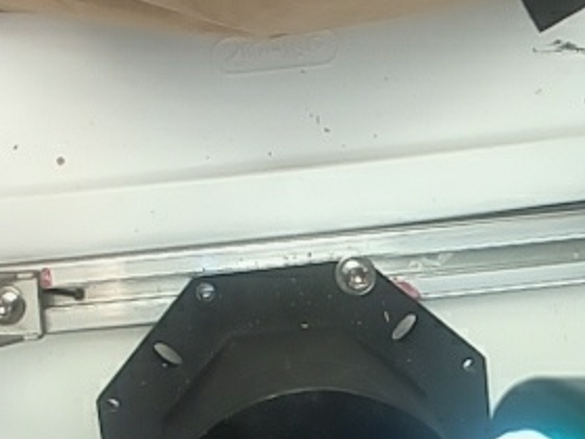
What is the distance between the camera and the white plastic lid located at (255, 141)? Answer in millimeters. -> ~274 mm
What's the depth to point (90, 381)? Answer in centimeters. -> ~28.8 cm
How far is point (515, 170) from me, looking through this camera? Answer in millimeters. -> ~282 mm
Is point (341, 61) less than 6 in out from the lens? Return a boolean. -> False
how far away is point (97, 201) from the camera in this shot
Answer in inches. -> ~10.6 in
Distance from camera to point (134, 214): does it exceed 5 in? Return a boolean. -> True
